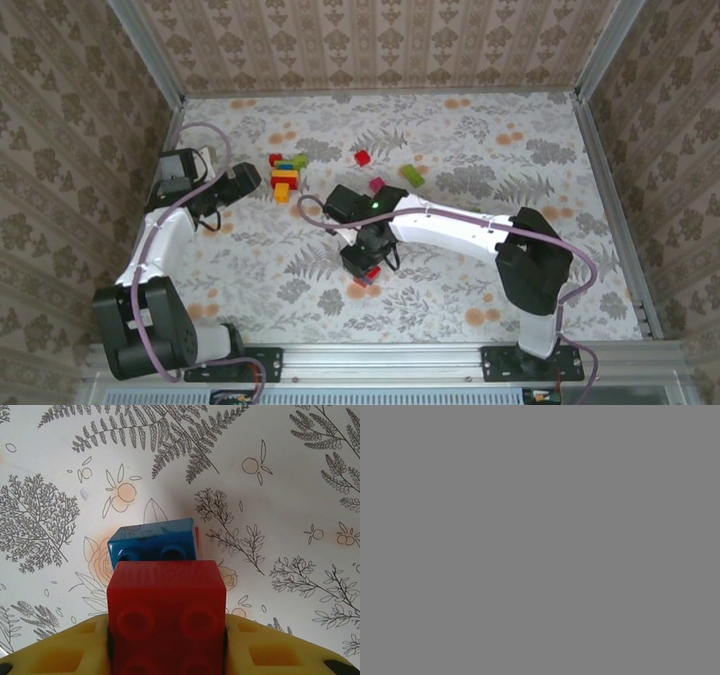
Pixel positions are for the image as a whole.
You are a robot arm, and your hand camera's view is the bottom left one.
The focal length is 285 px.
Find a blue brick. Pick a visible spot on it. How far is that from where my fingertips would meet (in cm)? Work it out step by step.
Where the fingertips would meet: pixel (167, 630), depth ≈ 9.3 cm
Blue brick: pixel (152, 543), depth ≈ 10.3 cm
Forward = object depth − fingertip depth = 10.3 − 9.3 = 1.0 cm
Right of the fingertips ≈ -0.5 cm
Down from the fingertips ≈ -2.8 cm
Straight-line distance = √(forward² + right² + down²) = √(1.0² + (-0.5)² + (-2.8)²) = 3.0 cm
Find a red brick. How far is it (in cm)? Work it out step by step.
Pixel: (166, 613)
Edge pixels: (109, 628), (225, 628)
Size in the image = 225 − 109 = 116 px
True size ≈ 3.2 cm
Distance from the camera = focal length × true size / size in the image = 285 × 3.2 / 116 = 7.9 cm
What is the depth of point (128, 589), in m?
0.08
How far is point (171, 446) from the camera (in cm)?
14.7
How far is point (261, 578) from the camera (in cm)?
16.1
